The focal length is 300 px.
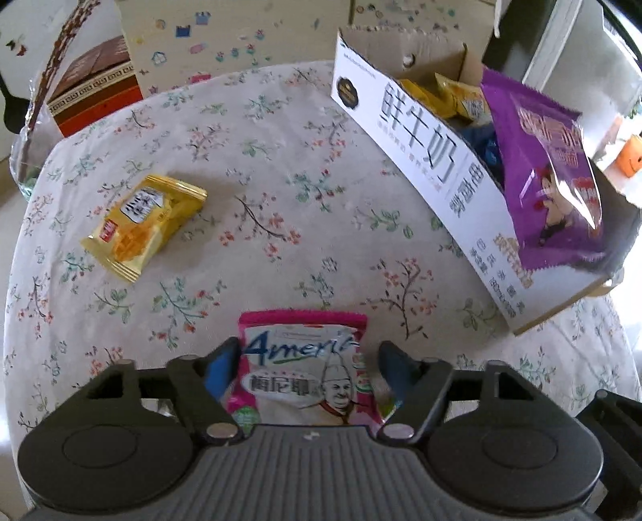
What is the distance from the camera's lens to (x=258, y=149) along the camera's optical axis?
0.234 meters

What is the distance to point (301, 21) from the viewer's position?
0.259 m

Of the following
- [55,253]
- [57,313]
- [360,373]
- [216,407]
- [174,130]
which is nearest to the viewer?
[216,407]

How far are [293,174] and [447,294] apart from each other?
0.143 m

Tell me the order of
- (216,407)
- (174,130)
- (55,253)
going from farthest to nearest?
1. (174,130)
2. (55,253)
3. (216,407)

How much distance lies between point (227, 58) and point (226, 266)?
27.4cm

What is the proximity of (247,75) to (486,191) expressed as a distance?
0.296m

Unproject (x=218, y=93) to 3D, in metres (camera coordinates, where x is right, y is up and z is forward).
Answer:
(-0.104, 0.203, 0.277)

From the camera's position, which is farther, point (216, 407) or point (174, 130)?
point (174, 130)

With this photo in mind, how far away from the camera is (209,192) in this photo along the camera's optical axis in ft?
0.695

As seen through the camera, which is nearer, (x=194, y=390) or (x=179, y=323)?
(x=194, y=390)

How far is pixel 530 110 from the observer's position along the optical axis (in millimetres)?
116

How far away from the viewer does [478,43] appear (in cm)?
32.2

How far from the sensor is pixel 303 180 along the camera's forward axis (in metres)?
0.218

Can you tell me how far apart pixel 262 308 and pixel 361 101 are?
197 mm

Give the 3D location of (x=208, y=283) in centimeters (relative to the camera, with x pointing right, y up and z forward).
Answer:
(-6.4, -0.5, 18.0)

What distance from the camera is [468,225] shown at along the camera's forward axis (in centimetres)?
17.7

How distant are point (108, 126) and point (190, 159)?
0.510ft

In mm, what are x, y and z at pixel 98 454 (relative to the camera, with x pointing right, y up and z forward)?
(-46, -39, 43)

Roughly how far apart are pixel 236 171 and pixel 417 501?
233mm

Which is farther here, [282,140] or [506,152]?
[282,140]

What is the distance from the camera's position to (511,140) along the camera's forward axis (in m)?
0.121

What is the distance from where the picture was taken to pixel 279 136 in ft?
0.794
